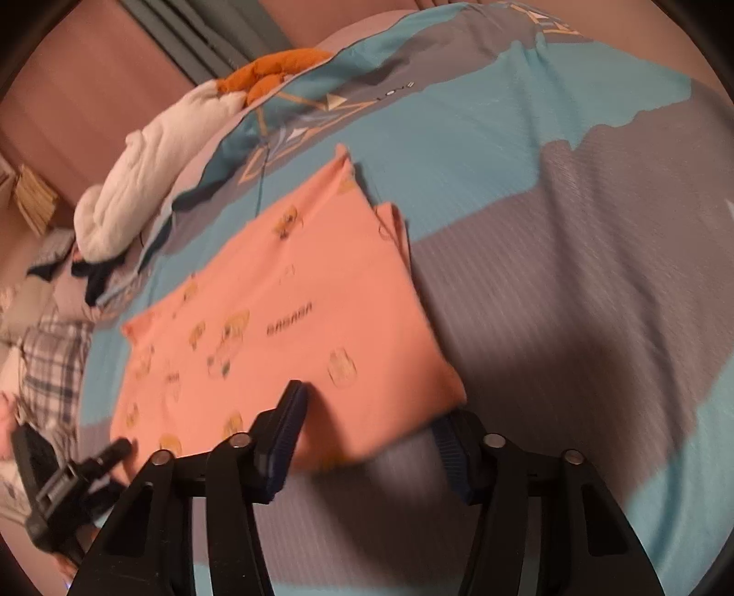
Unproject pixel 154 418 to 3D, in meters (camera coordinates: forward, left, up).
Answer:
(0.186, 0.186, -0.091)

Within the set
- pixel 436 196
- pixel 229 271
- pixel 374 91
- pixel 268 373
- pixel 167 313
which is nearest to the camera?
pixel 268 373

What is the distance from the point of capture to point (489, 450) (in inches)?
2.77

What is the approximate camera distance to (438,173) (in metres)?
0.17

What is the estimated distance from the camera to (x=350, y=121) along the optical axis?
307 millimetres

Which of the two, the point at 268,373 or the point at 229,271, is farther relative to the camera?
the point at 229,271

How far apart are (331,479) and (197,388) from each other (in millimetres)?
122

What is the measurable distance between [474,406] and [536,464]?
3.8 cm

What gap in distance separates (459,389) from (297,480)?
0.298 ft

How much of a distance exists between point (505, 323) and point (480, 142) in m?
0.15

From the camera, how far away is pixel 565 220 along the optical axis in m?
0.11

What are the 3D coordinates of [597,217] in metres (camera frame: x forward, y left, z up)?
(0.100, -0.114, 0.049)

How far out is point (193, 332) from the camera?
21.0cm

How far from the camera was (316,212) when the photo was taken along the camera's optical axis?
0.617ft

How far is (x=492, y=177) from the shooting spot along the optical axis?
0.15m

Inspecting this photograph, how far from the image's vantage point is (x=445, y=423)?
0.09 meters

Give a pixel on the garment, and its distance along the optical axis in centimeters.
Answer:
(294, 317), 15.2 centimeters

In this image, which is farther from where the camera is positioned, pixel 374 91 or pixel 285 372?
pixel 374 91
